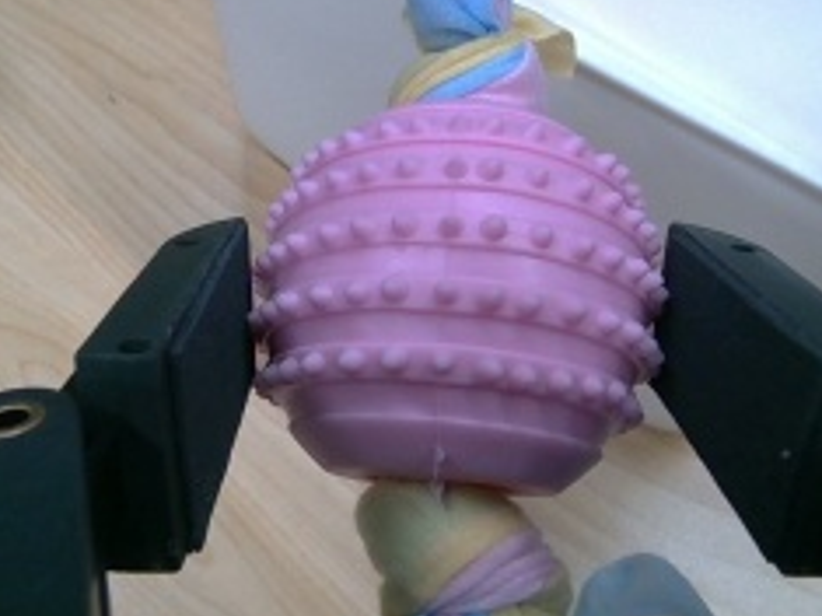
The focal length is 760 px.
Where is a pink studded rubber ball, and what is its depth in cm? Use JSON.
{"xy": [459, 281], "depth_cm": 8.0}
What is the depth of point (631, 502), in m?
0.26
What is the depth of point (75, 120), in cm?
35.0
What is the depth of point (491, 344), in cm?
8.1
